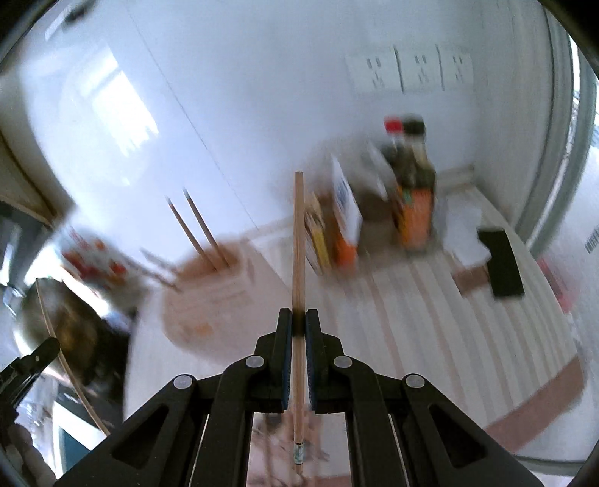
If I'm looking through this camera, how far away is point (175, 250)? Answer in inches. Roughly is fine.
Maybe 20 in.
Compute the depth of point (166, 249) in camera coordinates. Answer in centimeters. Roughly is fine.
51 cm.
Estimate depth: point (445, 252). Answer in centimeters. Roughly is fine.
The camera is 38 cm from point (445, 252).
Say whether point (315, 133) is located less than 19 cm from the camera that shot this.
no
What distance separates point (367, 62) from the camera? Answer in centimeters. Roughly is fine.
27 cm from the camera.
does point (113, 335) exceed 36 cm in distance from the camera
yes
